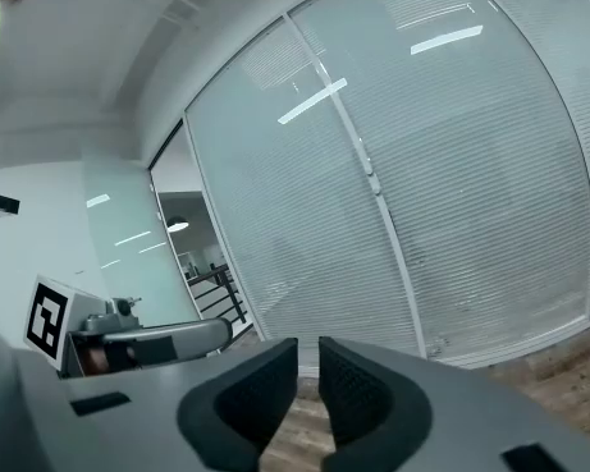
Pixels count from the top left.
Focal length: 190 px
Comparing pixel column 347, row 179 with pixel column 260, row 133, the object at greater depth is pixel column 260, row 133.
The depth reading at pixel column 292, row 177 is 111cm.
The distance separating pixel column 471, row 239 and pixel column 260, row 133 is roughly 132cm.
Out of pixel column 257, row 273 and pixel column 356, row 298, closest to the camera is pixel column 356, row 298.
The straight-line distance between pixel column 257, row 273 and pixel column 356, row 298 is 71cm.
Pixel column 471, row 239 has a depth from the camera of 71cm.
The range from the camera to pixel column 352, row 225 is 100cm.
